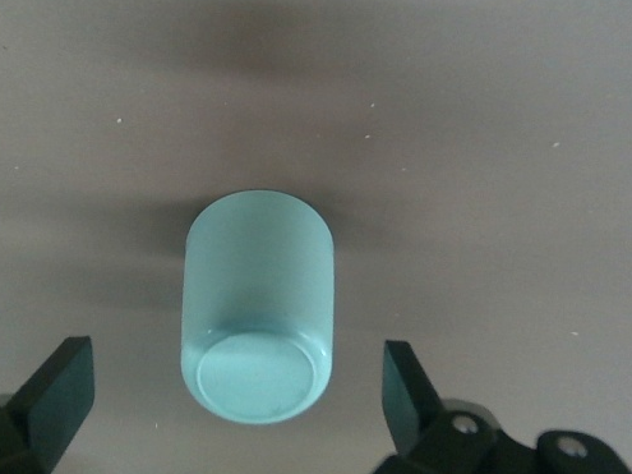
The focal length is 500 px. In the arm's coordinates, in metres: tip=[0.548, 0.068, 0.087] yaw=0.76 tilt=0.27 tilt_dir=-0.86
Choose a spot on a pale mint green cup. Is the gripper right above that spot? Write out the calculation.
Pale mint green cup: pixel (259, 262)
Going straight down, the gripper lands at: (244, 336)
Offset right in the picture ≈ 0.004 m
Offset up in the picture ≈ 0.009 m
Picture right, in the arm's axes = (cos(yaw), sin(yaw)) = (cos(0.76), sin(0.76)) = (0.725, 0.689)
Picture up, in the arm's axes = (-sin(yaw), cos(yaw)) = (-0.689, 0.725)
Move = offset right × picture right + offset up × picture up = 0.004 × (0.725, 0.689) + 0.009 × (-0.689, 0.725) = (-0.003, 0.009) m
New position = tip + move = (0.548, 0.068) + (-0.003, 0.009) = (0.545, 0.077) m
Length of the move = √((-0.003)² + 0.009²) = 0.009 m
Lined up (within 0.02 m)? 0.009 < 0.02, so yes
